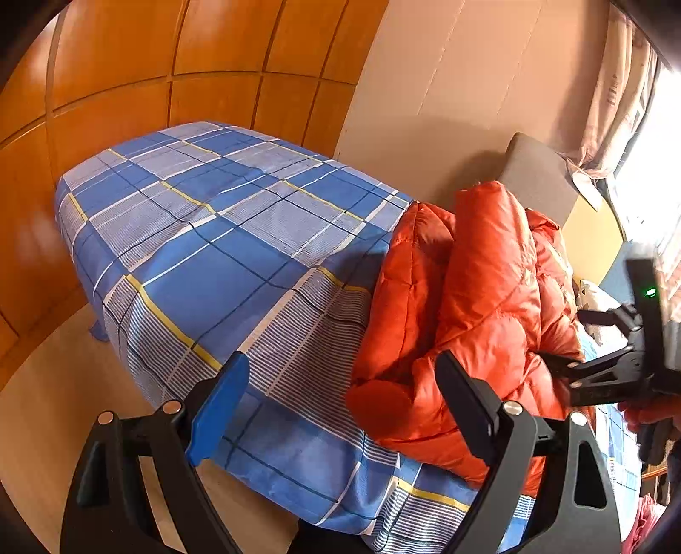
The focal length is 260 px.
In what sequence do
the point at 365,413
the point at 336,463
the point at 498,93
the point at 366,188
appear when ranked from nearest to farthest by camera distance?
the point at 365,413 → the point at 336,463 → the point at 366,188 → the point at 498,93

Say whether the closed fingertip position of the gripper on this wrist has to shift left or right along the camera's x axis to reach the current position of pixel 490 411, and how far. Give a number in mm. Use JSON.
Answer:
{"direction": "right", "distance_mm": 48}

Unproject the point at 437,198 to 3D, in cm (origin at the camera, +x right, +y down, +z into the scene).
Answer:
(55.1, -48.2, 133.1)

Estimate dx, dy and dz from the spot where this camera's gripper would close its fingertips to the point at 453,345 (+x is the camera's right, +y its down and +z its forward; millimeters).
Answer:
(66, 0, 7)

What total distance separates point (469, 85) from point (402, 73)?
0.357 m

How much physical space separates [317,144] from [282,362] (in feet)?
4.530

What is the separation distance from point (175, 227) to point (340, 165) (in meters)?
0.387

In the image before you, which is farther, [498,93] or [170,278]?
[498,93]

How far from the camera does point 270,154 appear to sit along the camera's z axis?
507 millimetres

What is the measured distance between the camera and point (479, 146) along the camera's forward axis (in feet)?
3.506

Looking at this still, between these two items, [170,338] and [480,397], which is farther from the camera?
[170,338]

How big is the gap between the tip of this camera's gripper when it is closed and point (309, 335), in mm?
114

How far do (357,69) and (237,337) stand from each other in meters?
1.470

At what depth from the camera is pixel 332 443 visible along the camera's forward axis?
175 mm

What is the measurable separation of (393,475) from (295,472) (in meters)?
0.077

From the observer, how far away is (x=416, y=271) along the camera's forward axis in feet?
0.599

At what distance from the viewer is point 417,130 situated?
1.174 meters

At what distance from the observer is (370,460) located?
0.169m

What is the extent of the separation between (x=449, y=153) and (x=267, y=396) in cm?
140.7

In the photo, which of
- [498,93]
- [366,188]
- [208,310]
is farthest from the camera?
[498,93]

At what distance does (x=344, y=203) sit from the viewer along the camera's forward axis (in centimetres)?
43.0

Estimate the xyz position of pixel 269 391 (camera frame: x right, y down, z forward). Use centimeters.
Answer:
(-5.5, 8.5, 19.1)

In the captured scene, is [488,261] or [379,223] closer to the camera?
[488,261]

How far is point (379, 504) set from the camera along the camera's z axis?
0.484ft

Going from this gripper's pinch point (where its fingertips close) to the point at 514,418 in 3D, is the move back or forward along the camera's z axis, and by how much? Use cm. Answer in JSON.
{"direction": "back", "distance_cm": 7.1}

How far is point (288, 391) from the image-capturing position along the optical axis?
7.68 inches

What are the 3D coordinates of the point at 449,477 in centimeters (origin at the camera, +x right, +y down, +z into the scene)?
(10.0, 17.5, 17.3)
